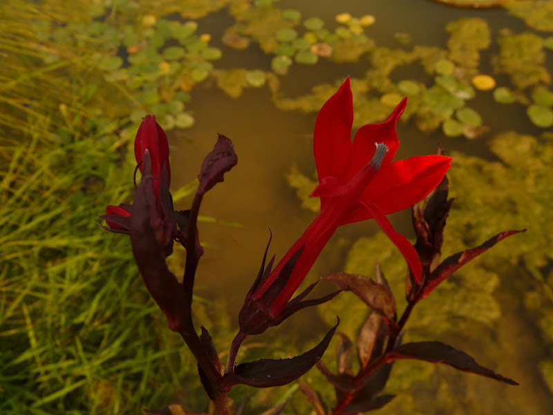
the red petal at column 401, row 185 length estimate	0.8 inches.
